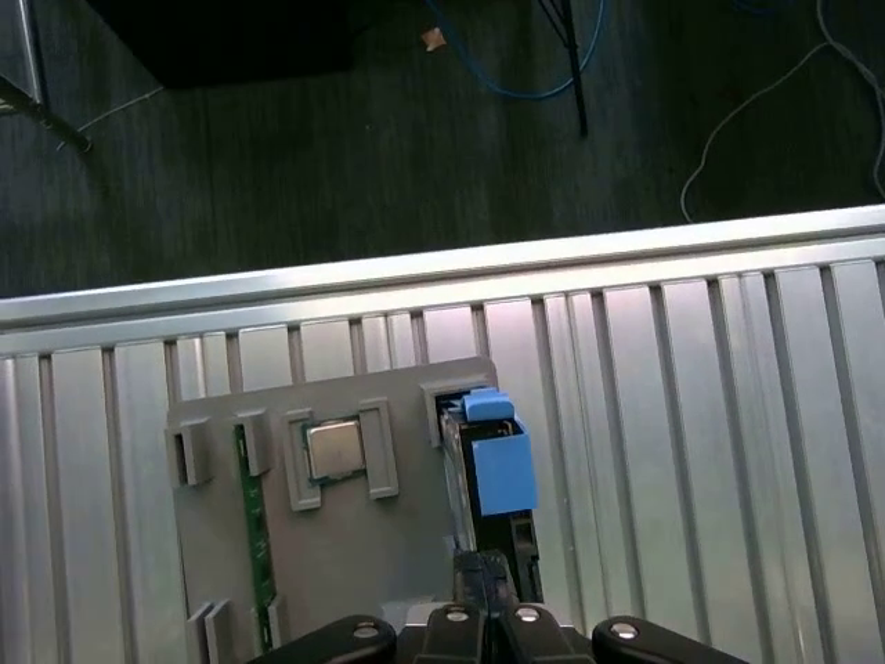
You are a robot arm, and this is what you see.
would the shiny processor at (333, 447) be more than 2.2 in across
Answer: no
Which of these two is further from the camera: the green memory stick at (252, 512), the disk at (495, 464)?
Answer: the green memory stick
Distance of the green memory stick at (252, 512) relative to the shiny processor at (333, 447), in inches?
Answer: around 2 in
